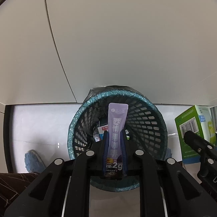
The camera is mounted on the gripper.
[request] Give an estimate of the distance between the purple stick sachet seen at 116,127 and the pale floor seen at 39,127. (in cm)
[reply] Just about 49.0 centimeters.
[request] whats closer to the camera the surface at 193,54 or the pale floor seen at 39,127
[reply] The surface at 193,54 sits closer.
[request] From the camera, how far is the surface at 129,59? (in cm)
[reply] 16.6 centimeters from the camera.
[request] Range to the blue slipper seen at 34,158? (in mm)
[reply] Depth: 361 millimeters.
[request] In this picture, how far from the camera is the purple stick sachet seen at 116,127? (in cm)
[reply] Close to 13.2 centimeters.
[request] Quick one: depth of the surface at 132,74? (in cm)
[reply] 21.9 centimeters or so.
